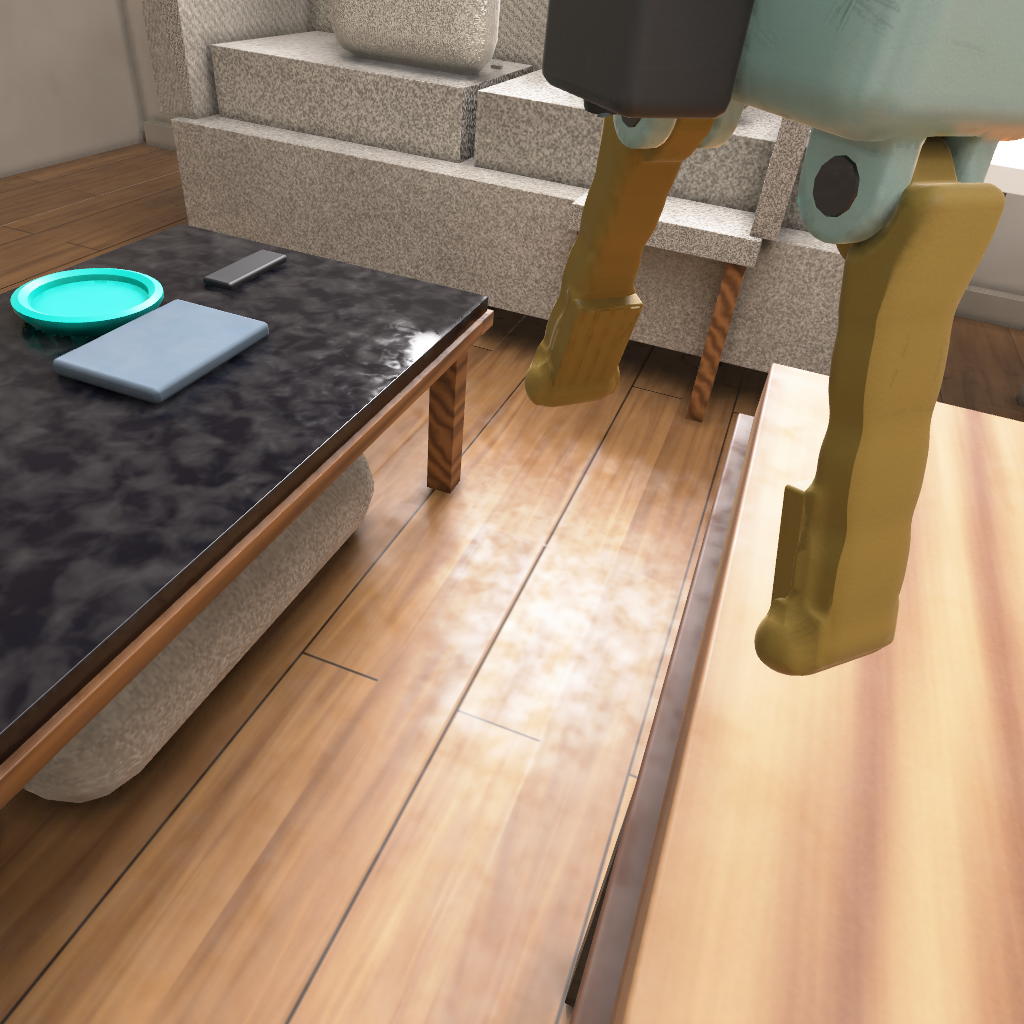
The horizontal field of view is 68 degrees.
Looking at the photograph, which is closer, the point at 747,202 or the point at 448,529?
the point at 448,529

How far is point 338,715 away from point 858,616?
43.78 inches

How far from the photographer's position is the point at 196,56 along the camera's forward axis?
208.8cm

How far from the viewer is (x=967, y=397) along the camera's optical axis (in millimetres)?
2243

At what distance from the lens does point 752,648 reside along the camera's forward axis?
0.271m

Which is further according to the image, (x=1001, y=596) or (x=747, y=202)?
(x=747, y=202)

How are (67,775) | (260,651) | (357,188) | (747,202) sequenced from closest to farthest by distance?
1. (67,775)
2. (260,651)
3. (747,202)
4. (357,188)

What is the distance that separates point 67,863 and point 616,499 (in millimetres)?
1170

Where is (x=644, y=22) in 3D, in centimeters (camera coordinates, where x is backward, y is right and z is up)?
(-11.3, 2.0, 7.3)

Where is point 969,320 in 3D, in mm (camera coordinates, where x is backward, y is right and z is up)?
(-2740, 1650, 691)

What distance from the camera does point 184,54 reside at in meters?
2.051

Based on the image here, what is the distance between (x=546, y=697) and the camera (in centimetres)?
123.3

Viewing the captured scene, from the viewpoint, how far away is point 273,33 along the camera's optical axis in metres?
2.345

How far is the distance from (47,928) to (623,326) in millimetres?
1046

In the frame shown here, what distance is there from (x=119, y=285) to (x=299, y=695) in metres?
0.757

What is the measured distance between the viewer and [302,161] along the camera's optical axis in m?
2.059

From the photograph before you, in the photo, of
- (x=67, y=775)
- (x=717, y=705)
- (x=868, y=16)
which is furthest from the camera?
(x=67, y=775)

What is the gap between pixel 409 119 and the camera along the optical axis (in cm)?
201.5

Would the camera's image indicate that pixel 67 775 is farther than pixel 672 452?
No

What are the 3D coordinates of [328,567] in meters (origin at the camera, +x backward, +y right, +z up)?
(-1.426, -0.344, -0.104)

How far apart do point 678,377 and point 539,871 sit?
1.517 m

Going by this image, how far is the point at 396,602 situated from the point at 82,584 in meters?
0.651

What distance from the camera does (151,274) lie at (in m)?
1.381
